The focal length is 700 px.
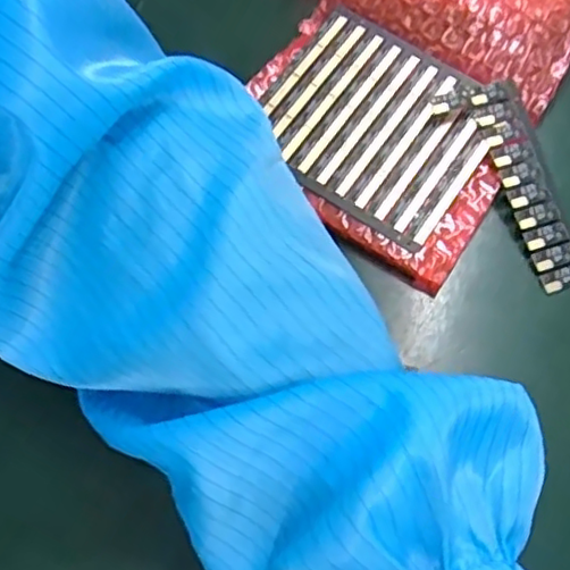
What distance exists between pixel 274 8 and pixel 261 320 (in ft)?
0.707

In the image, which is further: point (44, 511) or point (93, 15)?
point (44, 511)

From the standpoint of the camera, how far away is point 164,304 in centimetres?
23.0

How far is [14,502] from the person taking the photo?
270 mm

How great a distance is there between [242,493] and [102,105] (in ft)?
0.409

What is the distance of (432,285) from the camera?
0.967ft

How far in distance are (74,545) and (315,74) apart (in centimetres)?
22.0

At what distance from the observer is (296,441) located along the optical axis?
0.672ft

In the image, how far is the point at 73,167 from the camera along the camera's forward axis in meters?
0.249

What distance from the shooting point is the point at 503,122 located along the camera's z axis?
0.309m

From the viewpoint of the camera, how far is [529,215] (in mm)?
300

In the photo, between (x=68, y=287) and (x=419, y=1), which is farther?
(x=419, y=1)

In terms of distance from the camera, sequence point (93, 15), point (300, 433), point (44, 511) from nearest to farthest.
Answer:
point (300, 433) → point (93, 15) → point (44, 511)

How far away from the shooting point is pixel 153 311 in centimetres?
23.1

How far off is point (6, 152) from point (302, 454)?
13.4 cm

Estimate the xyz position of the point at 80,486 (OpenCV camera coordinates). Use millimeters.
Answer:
(-75, 76, 272)

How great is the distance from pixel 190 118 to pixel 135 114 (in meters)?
0.018

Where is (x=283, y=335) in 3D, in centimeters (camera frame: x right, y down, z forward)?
(0.0, 1.6, 21.7)

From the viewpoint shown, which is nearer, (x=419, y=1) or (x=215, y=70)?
(x=215, y=70)

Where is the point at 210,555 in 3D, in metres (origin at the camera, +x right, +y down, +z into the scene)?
(-0.022, 0.084, 0.219)

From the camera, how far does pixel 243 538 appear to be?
0.216 meters

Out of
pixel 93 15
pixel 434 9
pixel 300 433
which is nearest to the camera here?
pixel 300 433

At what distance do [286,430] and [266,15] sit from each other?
0.246 m
